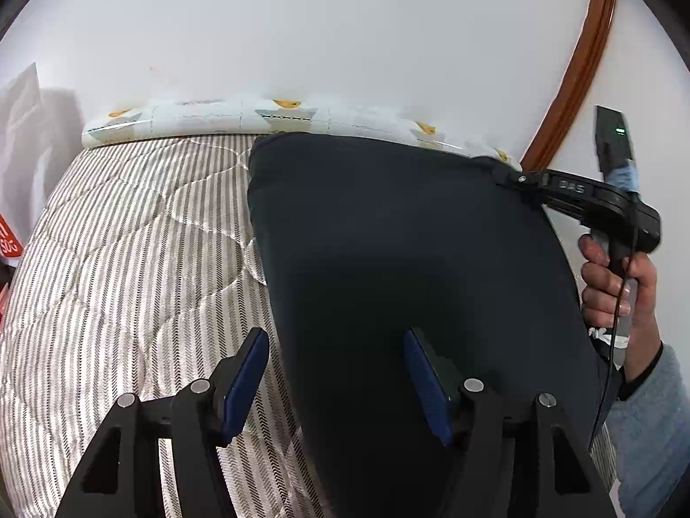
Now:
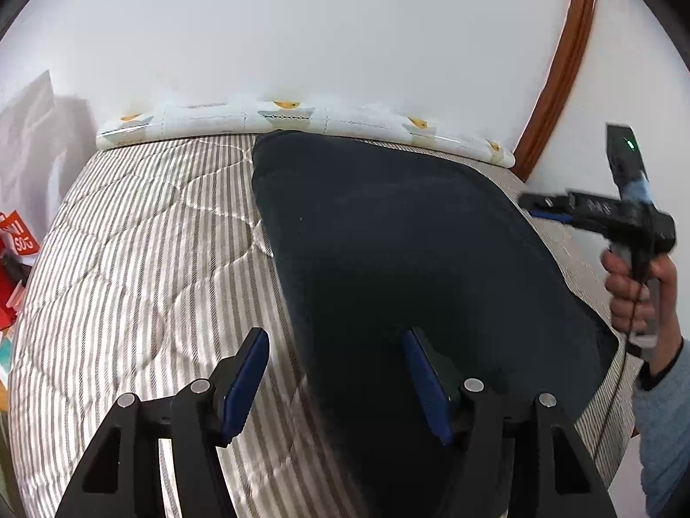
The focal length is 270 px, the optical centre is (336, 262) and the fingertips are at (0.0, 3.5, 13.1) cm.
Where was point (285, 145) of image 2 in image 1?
[285, 150]
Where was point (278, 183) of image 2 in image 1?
[274, 188]
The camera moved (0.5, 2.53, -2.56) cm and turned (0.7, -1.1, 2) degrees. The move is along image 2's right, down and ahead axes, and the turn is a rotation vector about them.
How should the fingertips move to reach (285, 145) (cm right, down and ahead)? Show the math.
In image 1: (285, 150)
Lens distortion: too large to triangulate
Depth by eye ~ 23.8 cm
Right of the camera ~ -4.9 cm
Down from the camera ~ -11.2 cm
From the fingertips = (right, down, depth) - fingertips = (-4.9, -11.2, 23.8) - (0.0, 3.5, 13.1) = (-4.9, -14.7, 10.7) cm
Between the fingers? no
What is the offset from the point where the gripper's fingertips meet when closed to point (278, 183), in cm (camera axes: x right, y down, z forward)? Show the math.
In image 1: (274, 188)
Lens distortion: too large to triangulate
Depth by eye ~ 20.1 cm
Right of the camera ~ -4.5 cm
Down from the camera ~ -6.2 cm
From the fingertips = (right, down, depth) - fingertips = (-4.5, -6.2, 20.1) - (0.0, 3.5, 13.1) = (-4.5, -9.7, 7.0) cm
Between the fingers? no
